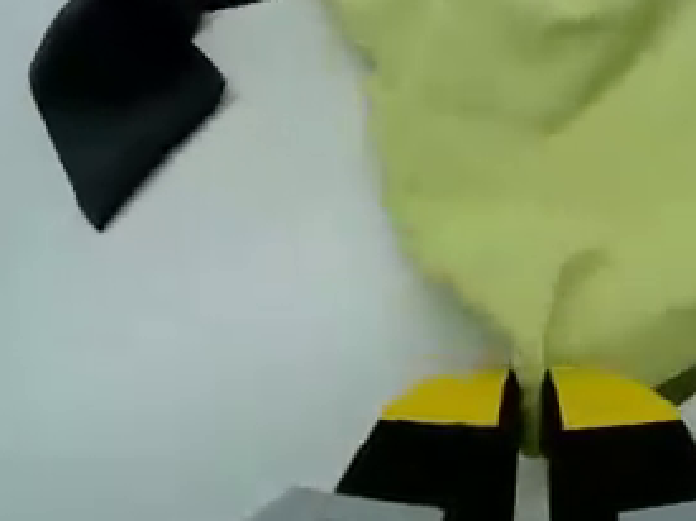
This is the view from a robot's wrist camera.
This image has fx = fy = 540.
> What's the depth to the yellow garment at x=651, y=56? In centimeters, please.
I'd say 16.8 cm.
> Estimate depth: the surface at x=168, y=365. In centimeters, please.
That's 18.9 cm.
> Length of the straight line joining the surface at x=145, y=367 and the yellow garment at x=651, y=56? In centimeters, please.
I'd say 22.7 cm.
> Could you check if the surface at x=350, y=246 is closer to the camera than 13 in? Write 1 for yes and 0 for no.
1
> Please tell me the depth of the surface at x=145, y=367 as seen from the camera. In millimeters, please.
Somewhere near 191 mm.
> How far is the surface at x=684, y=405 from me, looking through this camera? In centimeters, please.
About 13.8 cm.
